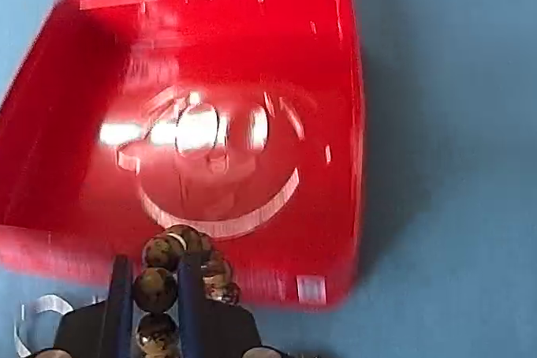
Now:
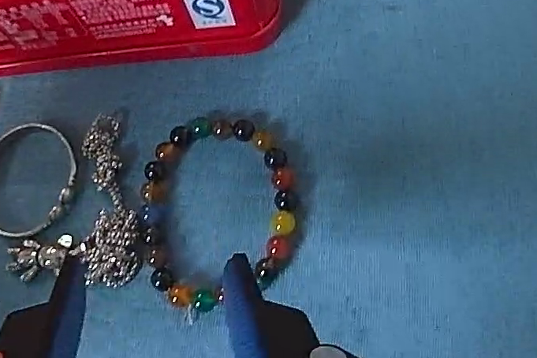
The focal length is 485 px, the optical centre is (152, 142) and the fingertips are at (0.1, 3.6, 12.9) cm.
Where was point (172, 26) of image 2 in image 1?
[282, 297]
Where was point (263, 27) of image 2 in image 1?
[341, 295]
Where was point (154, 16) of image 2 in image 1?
[270, 287]
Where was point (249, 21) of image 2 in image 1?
[334, 294]
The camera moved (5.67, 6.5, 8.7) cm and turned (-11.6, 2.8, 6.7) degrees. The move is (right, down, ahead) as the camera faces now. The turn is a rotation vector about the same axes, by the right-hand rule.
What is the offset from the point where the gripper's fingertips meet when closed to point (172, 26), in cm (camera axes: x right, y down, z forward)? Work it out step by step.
Match in image 1: (282, 297)
Lens distortion: too large to triangulate
Depth ≈ 17.4 cm
Right of the camera = (x - centre x) * depth / focal length = (172 - 152) * 17.4 / 485 = 0.7 cm
Down from the camera = (y - centre y) * depth / focal length = (26 - 142) * 17.4 / 485 = -4.2 cm
From the fingertips = (right, down, depth) - fingertips = (0.7, -4.2, 17.4) - (0.1, 3.6, 12.9) = (0.6, -7.8, 4.5) cm
Between the fingers? no
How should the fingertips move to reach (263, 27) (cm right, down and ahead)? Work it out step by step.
Match in image 1: (341, 295)
Lens distortion: too large to triangulate
Depth ≈ 17.2 cm
Right of the camera ≈ 4.1 cm
Down from the camera ≈ -4.2 cm
From the fingertips = (right, down, depth) - fingertips = (4.1, -4.2, 17.2) - (0.1, 3.6, 12.9) = (4.0, -7.8, 4.3) cm
Between the fingers? no
